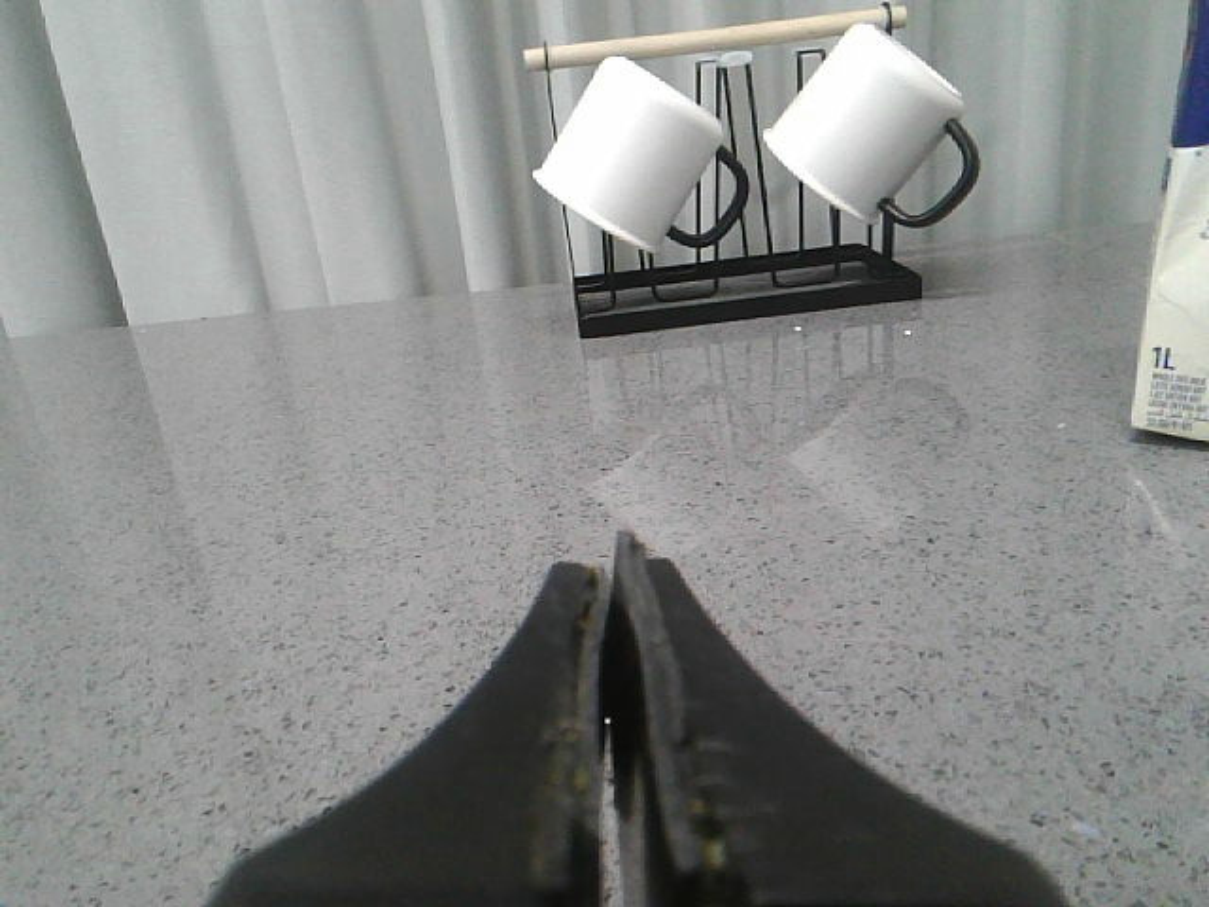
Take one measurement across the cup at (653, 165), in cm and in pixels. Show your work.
True span ~ 8.6 cm
Endpoints: (611, 232), (693, 103)
Span in pixels = sqrt((693 - 611)**2 + (232 - 103)**2) = 153 px
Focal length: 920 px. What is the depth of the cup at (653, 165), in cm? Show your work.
Depth = focal length * true span / span in pixels = 920 * 8.6 / 153 = 51.7 cm
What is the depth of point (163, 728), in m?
0.27
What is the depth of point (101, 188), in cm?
76.3
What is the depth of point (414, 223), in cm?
78.8
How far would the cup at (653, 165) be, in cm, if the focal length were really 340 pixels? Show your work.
Depth = focal length * true span / span in pixels = 340 * 8.6 / 153 = 19.1 cm
